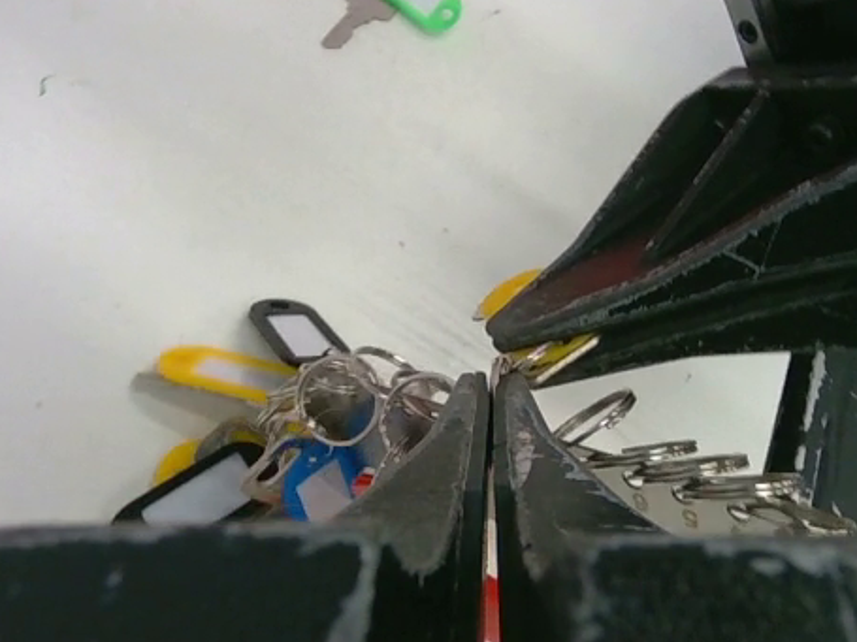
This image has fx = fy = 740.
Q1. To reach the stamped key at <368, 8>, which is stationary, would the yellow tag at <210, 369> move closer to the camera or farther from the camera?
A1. Farther

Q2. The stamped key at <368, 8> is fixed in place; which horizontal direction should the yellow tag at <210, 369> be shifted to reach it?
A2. Right

